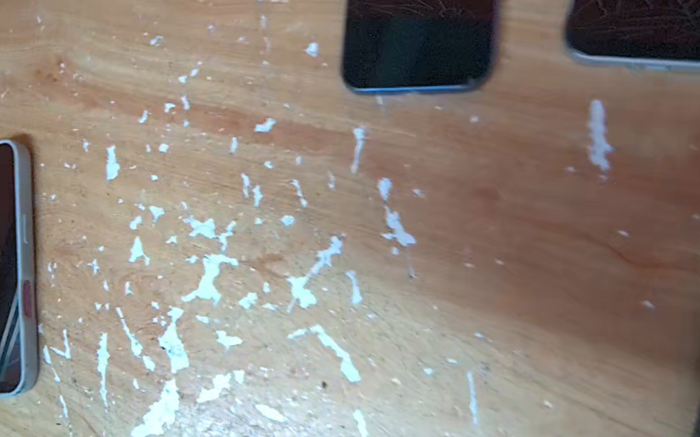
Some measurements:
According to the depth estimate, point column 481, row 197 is 222 mm from the camera.
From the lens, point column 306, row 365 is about 231 mm away.
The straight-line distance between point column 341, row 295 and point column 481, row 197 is 77 mm.
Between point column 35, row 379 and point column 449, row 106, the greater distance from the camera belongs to point column 35, row 379.
